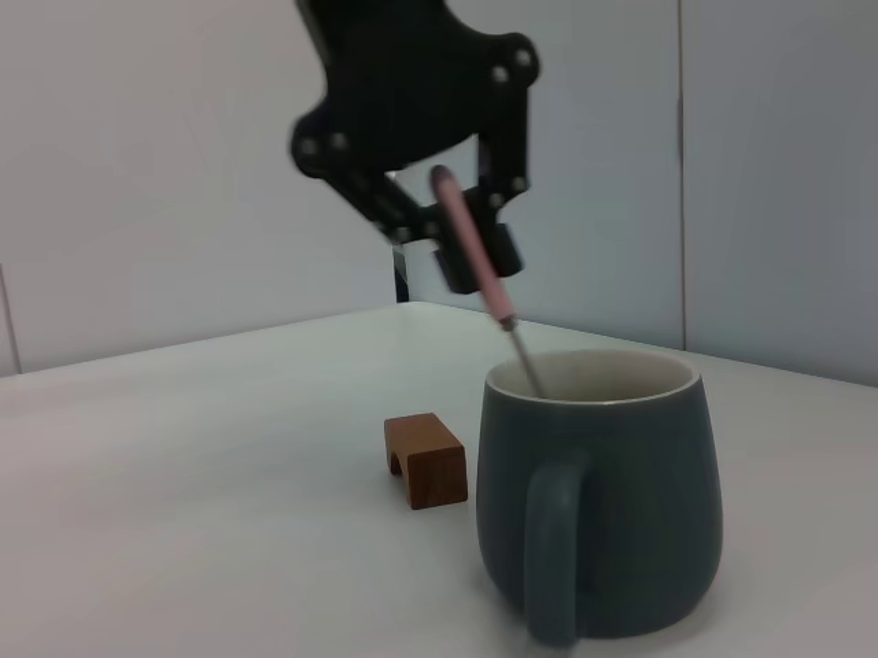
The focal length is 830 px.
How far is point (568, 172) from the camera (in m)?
0.759
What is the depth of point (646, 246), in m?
0.699
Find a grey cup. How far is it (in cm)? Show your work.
Position in the image: (598, 507)
Edge pixels: (478, 506), (717, 484)
Size in the image = sqrt((717 - 478)^2 + (506 - 484)^2) = 240 px
Real size: about 8.4 cm
Depth = focal length * real size / size in the image = 830 * 8.4 / 240 = 29.1 cm
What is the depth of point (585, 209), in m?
0.751
